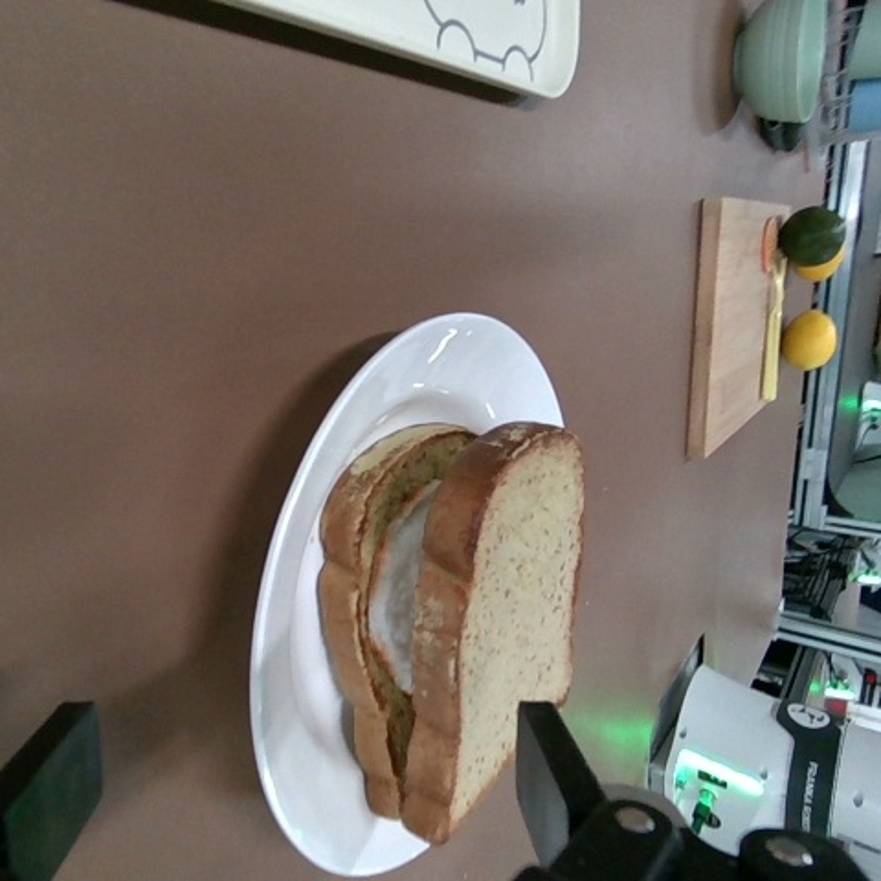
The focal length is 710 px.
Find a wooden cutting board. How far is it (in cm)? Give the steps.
Location: (735, 283)
Edges: (731, 434), (745, 200)
Size in pixels = sqrt((745 - 731)**2 + (434 - 200)**2) = 234 px
Actual size ~ 23.3 cm
Depth = focal length * actual size / size in pixels = 710 * 23.3 / 234 = 70.7 cm
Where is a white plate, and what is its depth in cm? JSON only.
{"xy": [456, 368], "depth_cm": 28.7}
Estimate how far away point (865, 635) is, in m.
1.26
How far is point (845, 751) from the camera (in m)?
0.66
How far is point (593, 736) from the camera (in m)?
0.56
